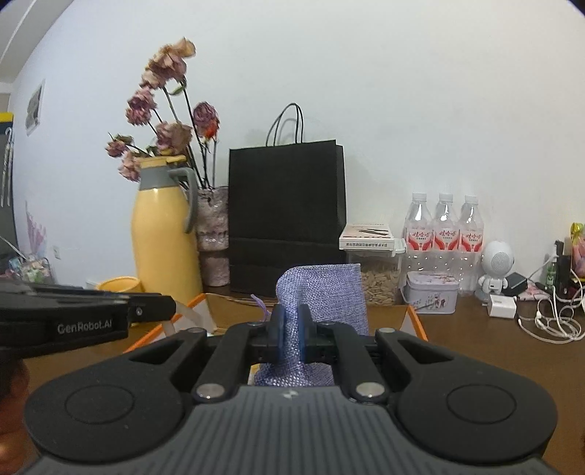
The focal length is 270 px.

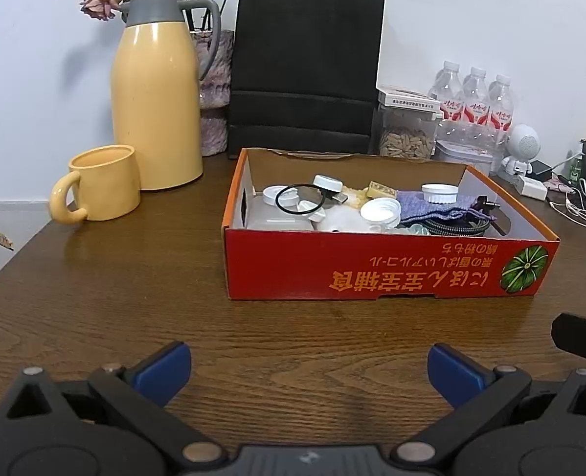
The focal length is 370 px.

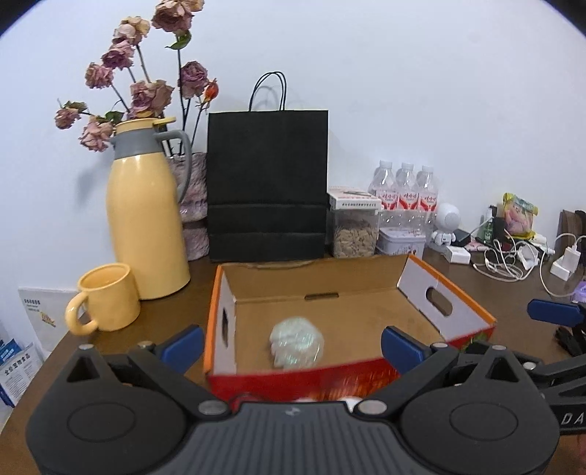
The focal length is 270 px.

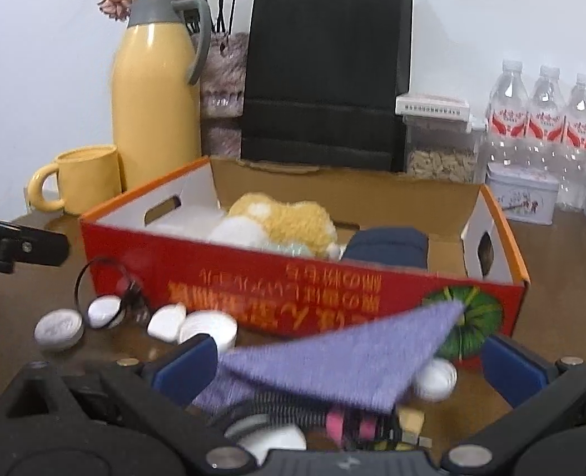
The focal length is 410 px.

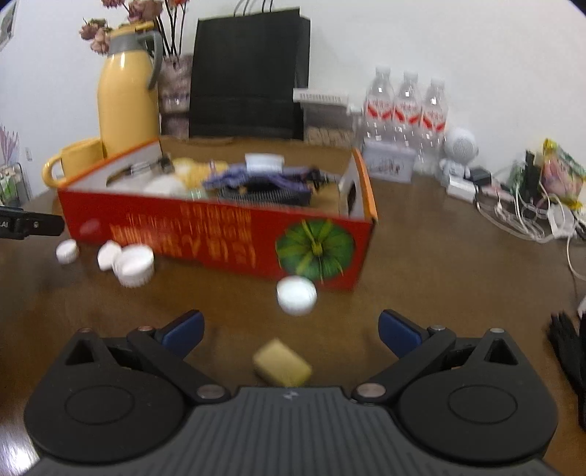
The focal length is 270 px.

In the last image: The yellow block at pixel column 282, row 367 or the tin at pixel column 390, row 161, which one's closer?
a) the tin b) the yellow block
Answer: b
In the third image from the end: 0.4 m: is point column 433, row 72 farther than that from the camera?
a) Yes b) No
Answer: a
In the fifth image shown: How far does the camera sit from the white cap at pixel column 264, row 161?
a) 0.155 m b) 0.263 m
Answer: b
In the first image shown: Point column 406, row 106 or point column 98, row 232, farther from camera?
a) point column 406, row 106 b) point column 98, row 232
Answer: b
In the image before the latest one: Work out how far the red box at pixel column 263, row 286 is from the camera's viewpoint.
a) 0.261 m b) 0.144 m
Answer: a
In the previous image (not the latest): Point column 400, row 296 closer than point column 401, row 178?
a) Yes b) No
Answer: a
